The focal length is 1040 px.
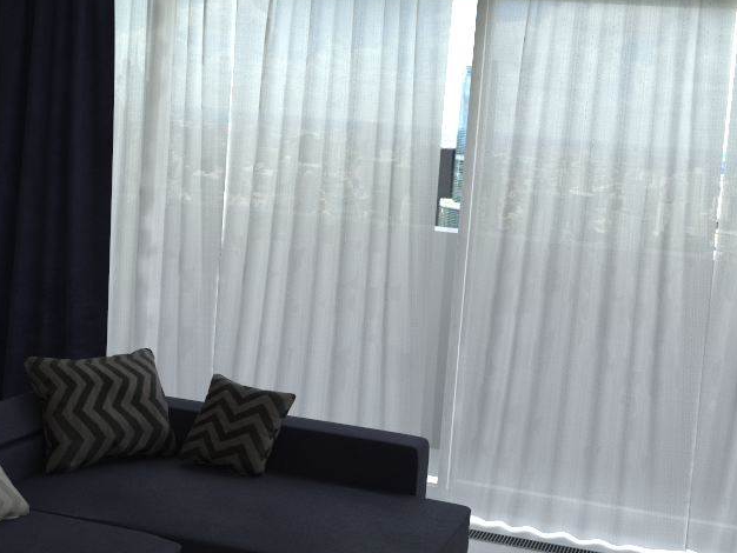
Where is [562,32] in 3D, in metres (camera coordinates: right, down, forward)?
(0.87, -1.11, 4.61)

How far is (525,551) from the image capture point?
4.63 meters

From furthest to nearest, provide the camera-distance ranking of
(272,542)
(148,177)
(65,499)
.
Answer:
(148,177)
(65,499)
(272,542)

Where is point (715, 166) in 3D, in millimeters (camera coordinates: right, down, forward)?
(1507, -478, 4405)

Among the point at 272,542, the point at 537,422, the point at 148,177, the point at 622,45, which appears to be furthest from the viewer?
the point at 148,177

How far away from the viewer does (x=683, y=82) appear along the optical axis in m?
4.40

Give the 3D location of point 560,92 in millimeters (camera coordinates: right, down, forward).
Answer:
(875, -839, 4654)

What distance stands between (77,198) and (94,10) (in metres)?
0.96

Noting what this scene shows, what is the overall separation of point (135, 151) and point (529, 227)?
2115 mm

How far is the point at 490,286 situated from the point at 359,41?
1317mm

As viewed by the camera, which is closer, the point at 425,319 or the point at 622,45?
the point at 622,45

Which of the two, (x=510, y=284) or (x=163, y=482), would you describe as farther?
(x=510, y=284)

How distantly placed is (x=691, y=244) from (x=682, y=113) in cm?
58

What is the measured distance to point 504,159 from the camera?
188 inches

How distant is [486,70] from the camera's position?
15.5 feet

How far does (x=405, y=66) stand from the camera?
487 centimetres

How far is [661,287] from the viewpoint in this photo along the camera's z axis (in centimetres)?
450

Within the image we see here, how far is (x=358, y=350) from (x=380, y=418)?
35 centimetres

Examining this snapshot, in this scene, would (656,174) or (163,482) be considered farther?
(656,174)

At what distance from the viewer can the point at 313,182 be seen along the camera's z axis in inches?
202

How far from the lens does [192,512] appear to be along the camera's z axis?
13.1 ft

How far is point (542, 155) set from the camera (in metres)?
4.66

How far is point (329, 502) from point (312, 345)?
1173 millimetres
